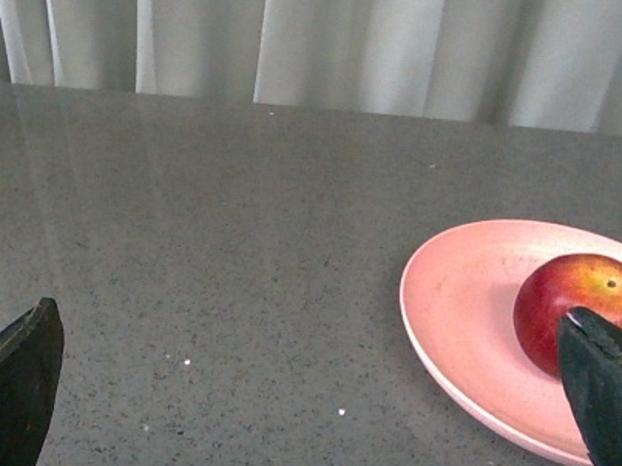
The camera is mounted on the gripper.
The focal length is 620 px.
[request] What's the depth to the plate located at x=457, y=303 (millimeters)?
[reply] approximately 470 mm
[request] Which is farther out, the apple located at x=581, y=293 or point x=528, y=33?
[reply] point x=528, y=33
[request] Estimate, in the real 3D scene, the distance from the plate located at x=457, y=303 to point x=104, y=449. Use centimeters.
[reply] approximately 26.6 cm
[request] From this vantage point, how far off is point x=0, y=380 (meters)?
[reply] approximately 0.078 m
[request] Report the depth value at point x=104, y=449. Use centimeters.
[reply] approximately 34.7 cm
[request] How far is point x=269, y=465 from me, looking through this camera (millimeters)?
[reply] approximately 351 mm
